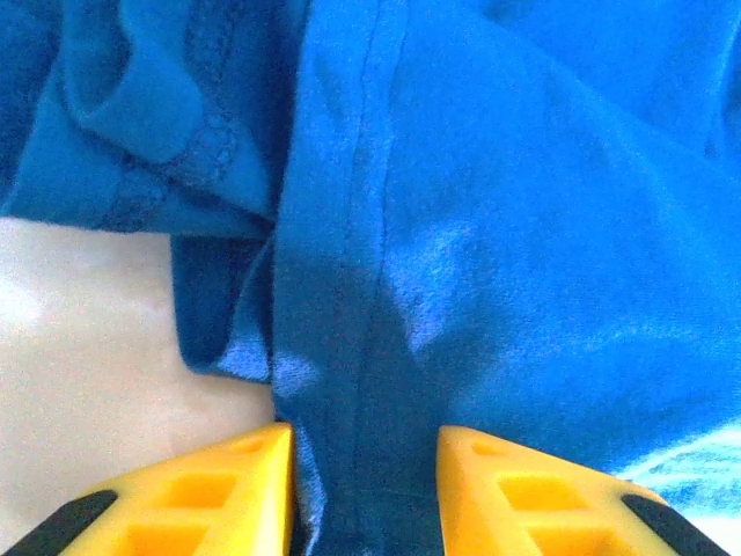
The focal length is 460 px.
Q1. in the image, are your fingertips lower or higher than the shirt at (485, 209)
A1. Lower.

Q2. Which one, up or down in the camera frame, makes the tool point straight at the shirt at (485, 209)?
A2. Up.

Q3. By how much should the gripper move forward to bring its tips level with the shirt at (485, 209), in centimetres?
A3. Approx. 1.7 cm.

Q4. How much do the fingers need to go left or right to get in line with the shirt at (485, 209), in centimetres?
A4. Right by 2.3 cm.

